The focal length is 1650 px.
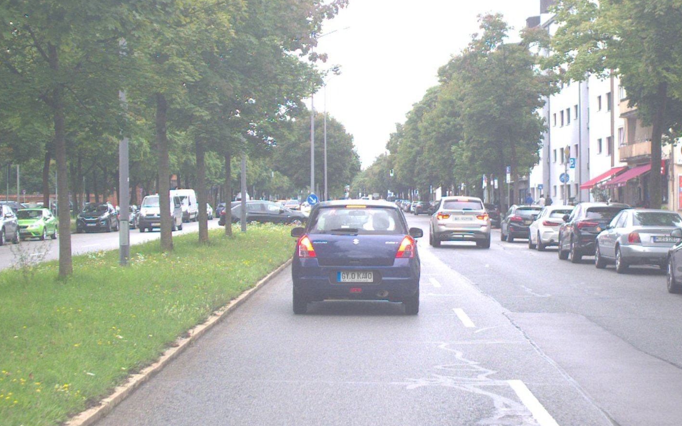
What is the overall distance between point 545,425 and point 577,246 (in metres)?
33.3

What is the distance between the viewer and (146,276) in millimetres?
24487

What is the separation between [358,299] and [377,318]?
2.47ft

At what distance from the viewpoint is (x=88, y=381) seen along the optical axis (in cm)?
1155

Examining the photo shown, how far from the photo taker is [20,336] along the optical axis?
1499 centimetres

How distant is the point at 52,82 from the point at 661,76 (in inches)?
1147

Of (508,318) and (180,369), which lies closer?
(180,369)

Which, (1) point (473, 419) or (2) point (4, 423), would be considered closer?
(2) point (4, 423)

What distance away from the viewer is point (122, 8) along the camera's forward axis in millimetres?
16259

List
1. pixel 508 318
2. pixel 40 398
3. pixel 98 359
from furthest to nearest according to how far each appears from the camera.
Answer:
pixel 508 318, pixel 98 359, pixel 40 398

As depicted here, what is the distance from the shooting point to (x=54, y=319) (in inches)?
666

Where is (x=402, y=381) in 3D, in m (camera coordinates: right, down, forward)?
(0.51, 1.39, 13.70)

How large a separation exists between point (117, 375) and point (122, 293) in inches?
357

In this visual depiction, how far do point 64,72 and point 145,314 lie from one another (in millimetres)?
6277

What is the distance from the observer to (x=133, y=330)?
15.5 m

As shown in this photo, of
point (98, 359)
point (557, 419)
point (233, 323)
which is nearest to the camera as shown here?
point (557, 419)

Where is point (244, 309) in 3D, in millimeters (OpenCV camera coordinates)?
(-1243, 1228, 21293)

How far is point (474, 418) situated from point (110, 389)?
2.56 m

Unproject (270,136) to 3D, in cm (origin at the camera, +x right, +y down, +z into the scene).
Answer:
(-216, -231, 5052)

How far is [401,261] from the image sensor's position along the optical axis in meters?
20.8

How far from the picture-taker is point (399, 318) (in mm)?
20719

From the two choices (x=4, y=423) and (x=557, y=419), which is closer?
(x=4, y=423)

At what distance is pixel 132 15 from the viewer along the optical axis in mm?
16352
